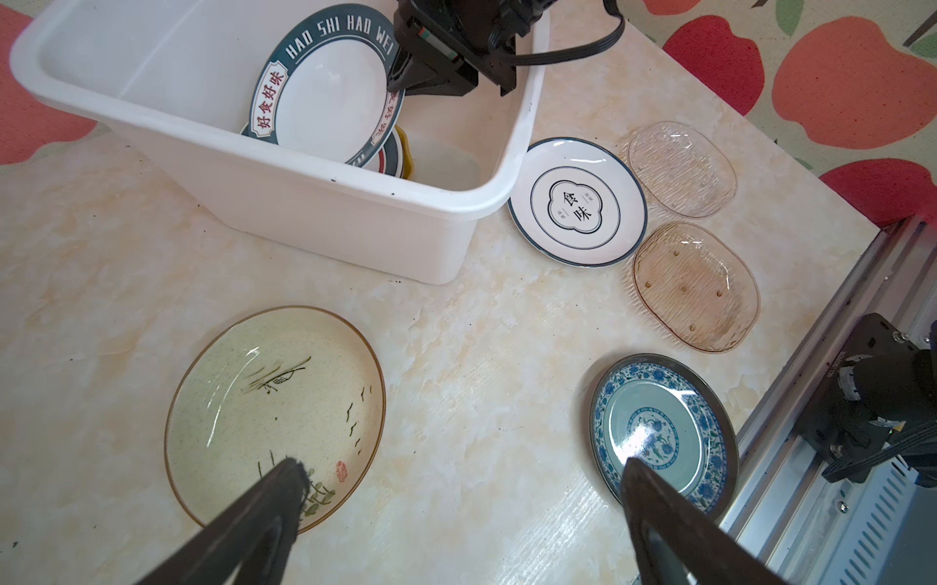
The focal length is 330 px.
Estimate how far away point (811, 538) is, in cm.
31.6
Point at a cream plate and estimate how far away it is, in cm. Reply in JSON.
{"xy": [281, 388], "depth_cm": 31.0}
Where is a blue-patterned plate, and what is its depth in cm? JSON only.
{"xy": [659, 419], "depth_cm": 33.9}
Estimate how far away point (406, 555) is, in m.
0.282
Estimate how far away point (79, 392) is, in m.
0.300
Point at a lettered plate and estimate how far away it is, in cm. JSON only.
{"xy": [323, 106], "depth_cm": 33.0}
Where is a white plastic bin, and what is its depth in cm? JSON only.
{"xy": [154, 68], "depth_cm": 28.1}
